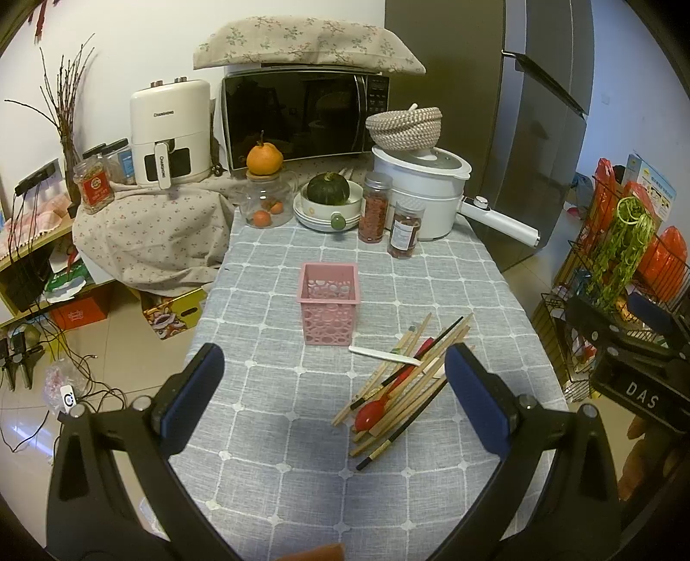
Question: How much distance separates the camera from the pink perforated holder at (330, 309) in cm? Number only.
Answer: 32.7

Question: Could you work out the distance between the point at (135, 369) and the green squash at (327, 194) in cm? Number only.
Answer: 76.3

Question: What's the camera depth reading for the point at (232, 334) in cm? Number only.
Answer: 38.4

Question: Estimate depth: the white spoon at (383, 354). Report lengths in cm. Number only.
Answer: 35.7

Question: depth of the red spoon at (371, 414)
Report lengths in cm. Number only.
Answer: 28.3

